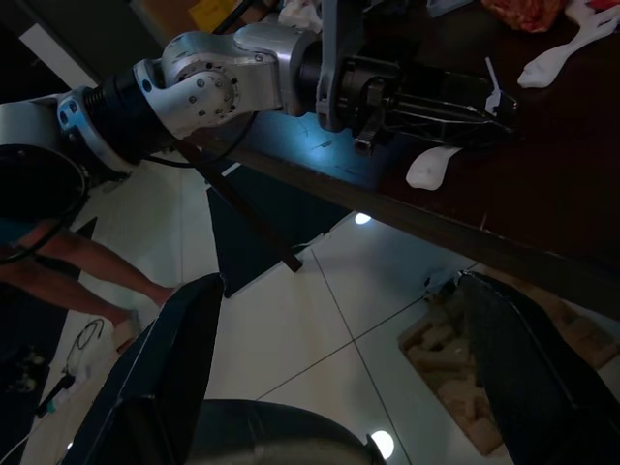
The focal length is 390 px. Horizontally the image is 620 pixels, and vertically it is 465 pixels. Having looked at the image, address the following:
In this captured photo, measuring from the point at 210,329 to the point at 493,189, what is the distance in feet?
0.57

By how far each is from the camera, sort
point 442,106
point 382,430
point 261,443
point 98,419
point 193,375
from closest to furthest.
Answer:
point 98,419 → point 193,375 → point 442,106 → point 261,443 → point 382,430

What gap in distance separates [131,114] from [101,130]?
2.4cm

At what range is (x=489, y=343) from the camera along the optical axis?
8.9 cm

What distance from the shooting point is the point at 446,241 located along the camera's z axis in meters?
0.24

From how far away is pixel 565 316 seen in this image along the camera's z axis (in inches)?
31.40

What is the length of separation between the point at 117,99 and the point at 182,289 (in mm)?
215

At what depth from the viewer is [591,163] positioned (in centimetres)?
18.7

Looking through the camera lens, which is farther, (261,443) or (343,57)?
(261,443)

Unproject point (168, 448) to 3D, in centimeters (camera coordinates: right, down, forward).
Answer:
(-2.6, 4.0, 6.9)

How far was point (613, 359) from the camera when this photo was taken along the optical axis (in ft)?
2.40

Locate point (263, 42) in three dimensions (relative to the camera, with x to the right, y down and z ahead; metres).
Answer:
(-0.032, -0.122, 0.255)

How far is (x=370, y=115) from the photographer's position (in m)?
0.24

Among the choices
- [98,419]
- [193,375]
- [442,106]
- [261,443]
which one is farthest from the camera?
[261,443]

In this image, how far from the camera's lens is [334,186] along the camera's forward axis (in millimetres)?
308

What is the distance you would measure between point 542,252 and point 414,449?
0.80 m

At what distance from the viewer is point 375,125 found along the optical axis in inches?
9.58

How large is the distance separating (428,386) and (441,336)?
114 millimetres

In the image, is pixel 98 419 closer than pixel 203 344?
Yes

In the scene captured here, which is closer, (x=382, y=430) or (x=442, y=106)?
(x=442, y=106)

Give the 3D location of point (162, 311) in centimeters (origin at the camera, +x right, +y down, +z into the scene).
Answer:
(-3.3, 1.9, 8.5)

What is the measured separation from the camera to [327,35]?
0.734ft

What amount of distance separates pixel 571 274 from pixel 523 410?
12.8 centimetres
